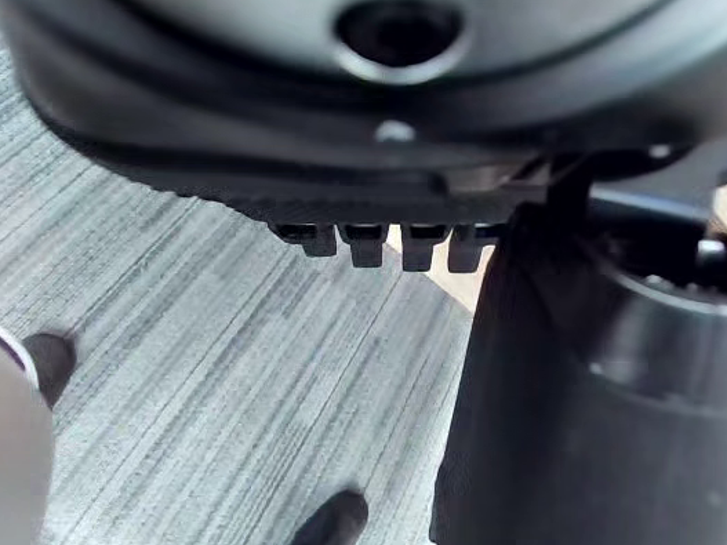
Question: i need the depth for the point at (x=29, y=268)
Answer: 513 mm

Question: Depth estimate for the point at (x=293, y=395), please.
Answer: 591 mm

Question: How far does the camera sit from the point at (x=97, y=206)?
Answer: 551 mm

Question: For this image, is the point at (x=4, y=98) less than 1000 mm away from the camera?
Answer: yes

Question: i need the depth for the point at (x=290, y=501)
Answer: 559 mm

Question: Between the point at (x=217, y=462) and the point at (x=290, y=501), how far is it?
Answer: 111 mm

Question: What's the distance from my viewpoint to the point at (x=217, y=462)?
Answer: 539 mm

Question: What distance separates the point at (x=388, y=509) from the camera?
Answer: 604 mm

